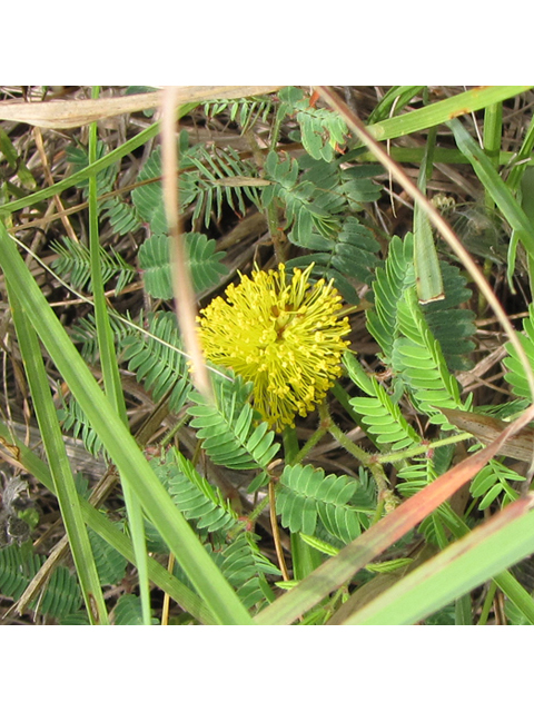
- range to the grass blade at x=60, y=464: 15.1 cm
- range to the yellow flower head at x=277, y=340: 15.6 cm
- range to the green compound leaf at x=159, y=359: 16.8 cm
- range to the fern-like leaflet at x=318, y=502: 15.1 cm
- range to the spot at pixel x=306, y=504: 15.2 cm
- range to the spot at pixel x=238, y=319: 15.3 cm
